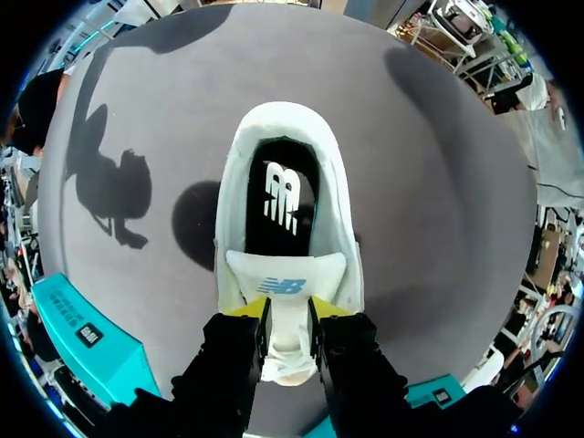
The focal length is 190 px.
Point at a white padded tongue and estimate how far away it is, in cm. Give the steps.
Position in the image: (278, 277)
Opposite edges: (236, 276), (342, 279)
Apparent size = √((342 - 236)² + (279 - 276)²) = 106 px
Physical size ≈ 6.1 cm
Distance from the camera = focal length · physical size / apparent size = 190 · 6.1 / 106 = 10.9 cm
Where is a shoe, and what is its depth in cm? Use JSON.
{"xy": [286, 246], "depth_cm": 16.0}
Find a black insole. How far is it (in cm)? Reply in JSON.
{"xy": [283, 186], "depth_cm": 15.3}
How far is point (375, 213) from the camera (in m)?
0.204
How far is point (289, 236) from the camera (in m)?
0.158
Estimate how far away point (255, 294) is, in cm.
10.7
